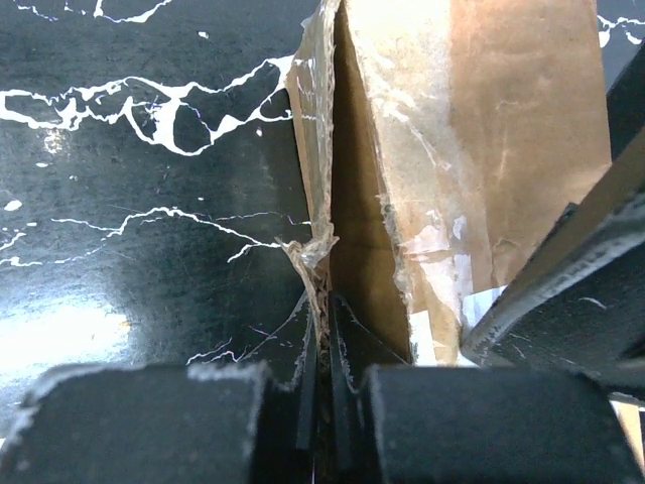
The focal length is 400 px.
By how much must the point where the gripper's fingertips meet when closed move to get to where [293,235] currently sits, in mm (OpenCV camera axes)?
(-11, -24, 8)

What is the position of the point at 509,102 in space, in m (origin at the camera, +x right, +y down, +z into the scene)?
(0.044, -0.035, 0.095)

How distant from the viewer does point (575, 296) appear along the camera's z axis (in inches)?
2.68

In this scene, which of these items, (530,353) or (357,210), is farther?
(357,210)

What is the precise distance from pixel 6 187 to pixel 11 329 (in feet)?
0.147

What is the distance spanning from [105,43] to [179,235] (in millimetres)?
69

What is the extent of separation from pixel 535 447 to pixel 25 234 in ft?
0.484

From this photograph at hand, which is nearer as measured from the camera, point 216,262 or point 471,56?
point 471,56

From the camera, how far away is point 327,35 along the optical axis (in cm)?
8.8

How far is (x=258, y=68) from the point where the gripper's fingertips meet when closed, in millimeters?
91

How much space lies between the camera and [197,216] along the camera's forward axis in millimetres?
143

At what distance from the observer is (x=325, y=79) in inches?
3.63

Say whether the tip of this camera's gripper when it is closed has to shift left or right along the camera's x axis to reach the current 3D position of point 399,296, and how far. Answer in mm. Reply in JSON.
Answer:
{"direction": "right", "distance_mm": 19}

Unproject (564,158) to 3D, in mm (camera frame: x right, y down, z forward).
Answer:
(60, -22, 98)

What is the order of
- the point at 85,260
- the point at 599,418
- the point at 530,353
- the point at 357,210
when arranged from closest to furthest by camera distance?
the point at 599,418 → the point at 530,353 → the point at 357,210 → the point at 85,260

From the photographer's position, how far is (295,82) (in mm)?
135

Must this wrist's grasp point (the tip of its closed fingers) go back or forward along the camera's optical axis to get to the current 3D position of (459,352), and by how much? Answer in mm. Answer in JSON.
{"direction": "back", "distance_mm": 51}

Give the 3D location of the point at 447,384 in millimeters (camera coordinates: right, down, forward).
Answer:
(10, 12, 33)

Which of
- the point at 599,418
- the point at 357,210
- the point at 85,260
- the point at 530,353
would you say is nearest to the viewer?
the point at 599,418

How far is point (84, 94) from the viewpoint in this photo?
130 mm

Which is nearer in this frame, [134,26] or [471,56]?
[471,56]

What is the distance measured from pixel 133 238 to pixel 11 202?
0.037 meters

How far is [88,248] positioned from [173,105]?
0.058 m

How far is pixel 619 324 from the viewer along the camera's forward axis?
6.7cm

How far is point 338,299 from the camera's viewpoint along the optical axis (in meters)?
0.127

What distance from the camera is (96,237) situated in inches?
5.18

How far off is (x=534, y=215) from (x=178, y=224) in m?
0.113
